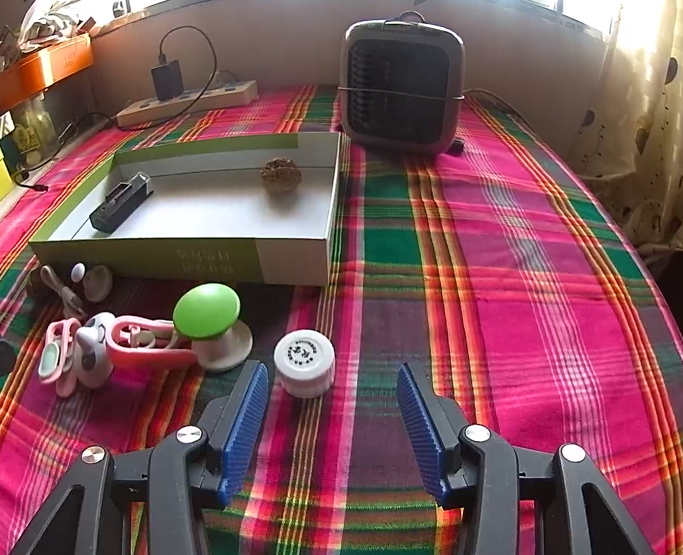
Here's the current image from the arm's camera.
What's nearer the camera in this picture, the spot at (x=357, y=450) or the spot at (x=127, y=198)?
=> The spot at (x=357, y=450)
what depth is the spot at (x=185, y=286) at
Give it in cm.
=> 19.5 cm
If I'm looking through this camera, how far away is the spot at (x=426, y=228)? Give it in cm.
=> 23.4 cm
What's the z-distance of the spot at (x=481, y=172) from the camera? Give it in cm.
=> 29.9 cm
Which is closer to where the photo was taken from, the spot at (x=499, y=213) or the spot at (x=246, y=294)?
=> The spot at (x=246, y=294)
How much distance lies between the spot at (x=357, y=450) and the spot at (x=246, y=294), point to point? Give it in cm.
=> 10.9 cm
